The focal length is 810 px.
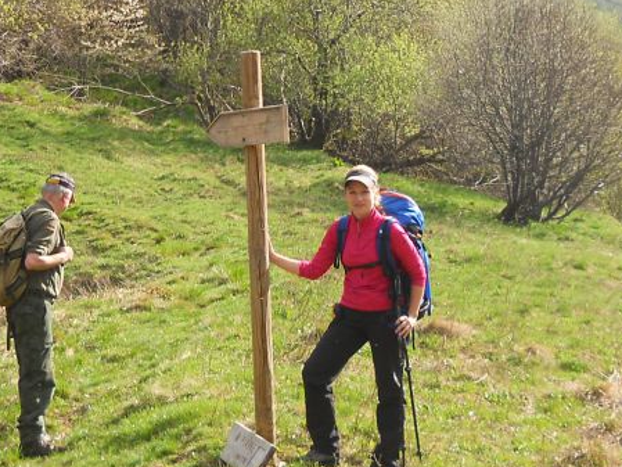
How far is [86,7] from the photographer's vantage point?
3907 cm

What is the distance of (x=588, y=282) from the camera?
2086 cm

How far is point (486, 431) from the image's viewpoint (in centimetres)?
1013

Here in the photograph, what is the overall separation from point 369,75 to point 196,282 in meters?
20.2

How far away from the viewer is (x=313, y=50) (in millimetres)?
36933

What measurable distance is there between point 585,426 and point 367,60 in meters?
27.3

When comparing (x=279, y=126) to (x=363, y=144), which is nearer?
(x=279, y=126)

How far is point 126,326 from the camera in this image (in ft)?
49.3

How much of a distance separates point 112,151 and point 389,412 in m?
24.6

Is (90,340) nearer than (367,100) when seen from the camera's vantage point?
Yes

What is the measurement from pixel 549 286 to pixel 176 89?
94.8 ft

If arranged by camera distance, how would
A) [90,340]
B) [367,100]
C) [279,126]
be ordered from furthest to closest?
1. [367,100]
2. [90,340]
3. [279,126]

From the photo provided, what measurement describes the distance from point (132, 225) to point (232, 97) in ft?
65.2

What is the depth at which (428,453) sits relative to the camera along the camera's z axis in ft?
30.3

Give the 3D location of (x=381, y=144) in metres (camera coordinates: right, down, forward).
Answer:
(3.47, -4.46, 40.40)

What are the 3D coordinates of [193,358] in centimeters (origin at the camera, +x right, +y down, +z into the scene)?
(-186, 194, 1267)

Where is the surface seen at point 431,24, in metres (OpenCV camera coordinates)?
(5.63, -9.87, 37.98)

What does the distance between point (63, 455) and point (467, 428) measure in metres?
4.94

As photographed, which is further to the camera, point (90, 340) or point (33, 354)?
point (90, 340)

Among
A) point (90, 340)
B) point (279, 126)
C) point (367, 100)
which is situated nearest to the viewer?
point (279, 126)

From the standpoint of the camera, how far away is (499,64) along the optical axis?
98.2ft

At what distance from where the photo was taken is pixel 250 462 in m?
7.95

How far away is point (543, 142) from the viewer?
97.5ft
